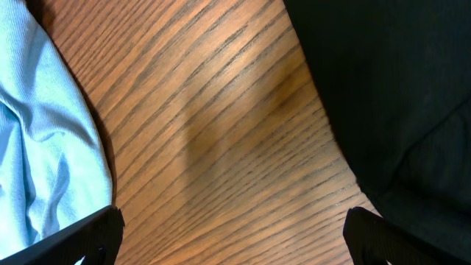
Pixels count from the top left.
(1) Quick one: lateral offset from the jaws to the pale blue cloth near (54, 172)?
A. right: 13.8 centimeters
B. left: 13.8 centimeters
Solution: B. left: 13.8 centimeters
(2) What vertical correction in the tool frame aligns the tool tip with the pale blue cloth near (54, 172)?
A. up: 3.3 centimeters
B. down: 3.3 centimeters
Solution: B. down: 3.3 centimeters
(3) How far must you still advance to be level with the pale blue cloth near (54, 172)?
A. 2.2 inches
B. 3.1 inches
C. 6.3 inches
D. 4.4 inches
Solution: B. 3.1 inches
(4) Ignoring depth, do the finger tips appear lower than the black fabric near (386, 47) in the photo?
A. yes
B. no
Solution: A. yes
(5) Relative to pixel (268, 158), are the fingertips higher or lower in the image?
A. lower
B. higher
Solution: A. lower
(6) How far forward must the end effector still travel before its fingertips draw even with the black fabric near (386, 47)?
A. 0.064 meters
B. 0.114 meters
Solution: A. 0.064 meters
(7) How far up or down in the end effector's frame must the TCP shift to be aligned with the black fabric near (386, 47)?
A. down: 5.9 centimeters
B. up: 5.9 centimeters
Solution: B. up: 5.9 centimeters
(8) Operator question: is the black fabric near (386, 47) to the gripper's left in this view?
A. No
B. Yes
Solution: A. No
